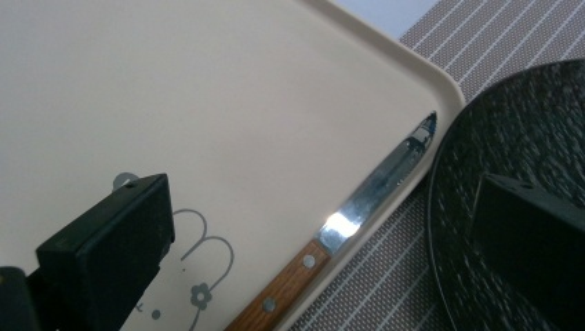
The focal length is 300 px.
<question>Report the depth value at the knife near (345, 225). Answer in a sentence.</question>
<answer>It's 15.4 centimeters away.</answer>
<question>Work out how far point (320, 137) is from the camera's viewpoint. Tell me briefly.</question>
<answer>Close to 17.9 centimeters.</answer>
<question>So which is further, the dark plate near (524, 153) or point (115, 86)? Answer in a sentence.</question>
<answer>I'd go with point (115, 86).</answer>
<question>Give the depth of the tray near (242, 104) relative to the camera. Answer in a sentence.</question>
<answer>It's 19.1 centimeters away.</answer>
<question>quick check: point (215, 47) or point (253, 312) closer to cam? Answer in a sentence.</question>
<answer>It looks like point (253, 312) is nearer.</answer>
